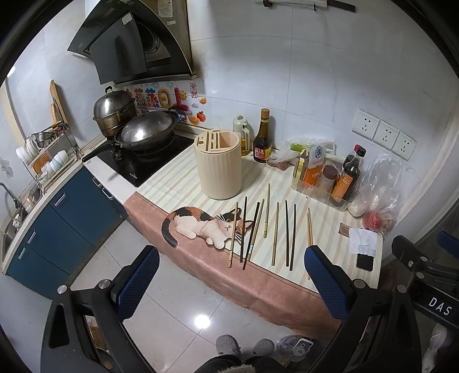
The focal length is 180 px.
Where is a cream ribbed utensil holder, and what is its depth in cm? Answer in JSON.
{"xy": [219, 165], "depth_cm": 50.9}
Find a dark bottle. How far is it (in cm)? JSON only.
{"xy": [262, 138], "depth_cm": 68.1}
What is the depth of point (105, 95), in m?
0.740
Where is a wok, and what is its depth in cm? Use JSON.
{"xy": [146, 133], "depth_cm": 71.0}
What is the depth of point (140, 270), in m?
0.084
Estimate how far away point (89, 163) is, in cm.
86.6
